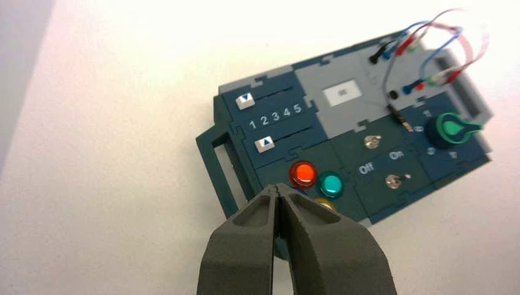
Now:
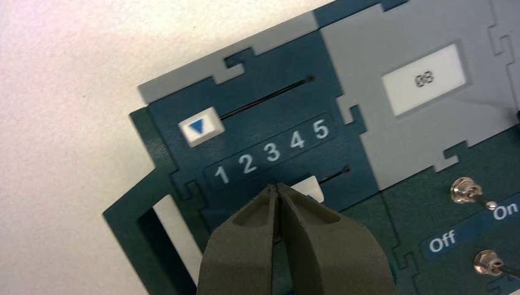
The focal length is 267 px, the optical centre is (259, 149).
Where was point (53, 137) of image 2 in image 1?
[149, 132]
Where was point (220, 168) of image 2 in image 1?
[252, 121]
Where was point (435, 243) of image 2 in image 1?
[362, 168]
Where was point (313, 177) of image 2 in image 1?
[294, 129]
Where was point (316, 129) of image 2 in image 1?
[295, 108]
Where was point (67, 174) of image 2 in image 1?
[152, 153]
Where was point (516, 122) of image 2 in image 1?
[390, 112]
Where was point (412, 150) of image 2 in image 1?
[342, 121]
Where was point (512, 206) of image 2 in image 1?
[400, 152]
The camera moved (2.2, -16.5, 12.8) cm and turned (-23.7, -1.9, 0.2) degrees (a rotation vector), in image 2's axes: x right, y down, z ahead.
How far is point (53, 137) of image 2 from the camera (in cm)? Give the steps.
Same point in image 1: (149, 132)
Lens distortion: small
With the camera's turn undone = (149, 132) rotated by (23.7, 1.9, -0.2) degrees = (146, 13)
Parallax in y = 13 - 137 = -124 px
Pixels from centre = 13 - 149 = -136 px
Depth = (focal length × move down - pixels from centre × move ahead) / parallax = (267 × (-16.5) - (-136) × 12.8) / (-124) = (-4405.5 - (-1740.8)) / (-124) = -2664.7 / (-124) = 21.5 cm
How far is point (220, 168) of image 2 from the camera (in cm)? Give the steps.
Same point in image 1: (252, 121)
Lens distortion: small
With the camera's turn undone = (252, 121) rotated by (23.7, 1.9, -0.2) degrees = (260, -3)
Parallax in y = -3 - 168 = -171 px
Pixels from centre = -3 - 149 = -152 px
Depth = (focal length × move down - pixels from centre × move ahead) / parallax = (267 × (-16.5) - (-152) × 12.8) / (-171) = (-4405.5 - (-1945.6)) / (-171) = -2459.9 / (-171) = 14.4 cm
